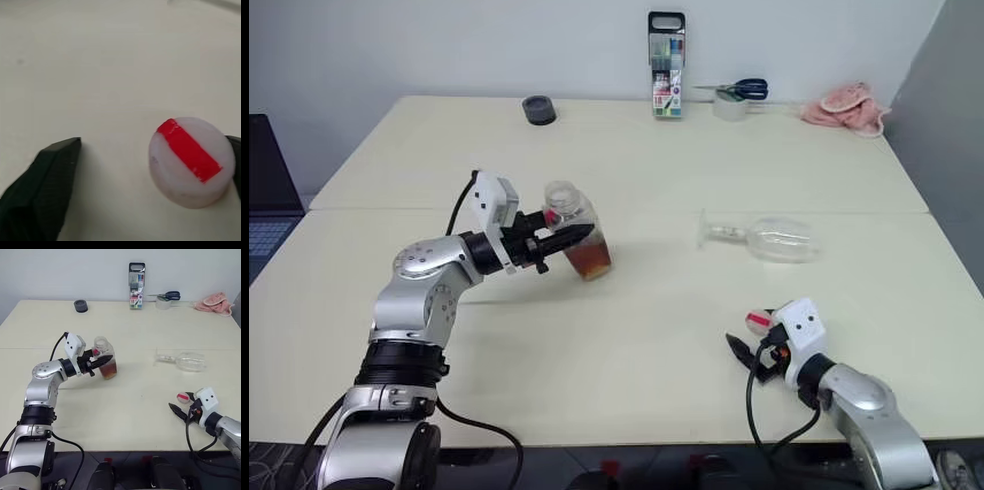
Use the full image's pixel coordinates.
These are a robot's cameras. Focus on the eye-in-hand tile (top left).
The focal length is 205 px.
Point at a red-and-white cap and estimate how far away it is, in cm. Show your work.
Location: (192, 161)
Endpoints: (157, 128), (222, 193)
Size in the image = sqrt((222 - 157)^2 + (193 - 128)^2) = 92 px
Physical size: about 3.5 cm
Distance = focal length * physical size / size in the image = 205 * 3.5 / 92 = 7.8 cm
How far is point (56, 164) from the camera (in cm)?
7.1
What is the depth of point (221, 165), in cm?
7.8
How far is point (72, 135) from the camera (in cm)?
10.6
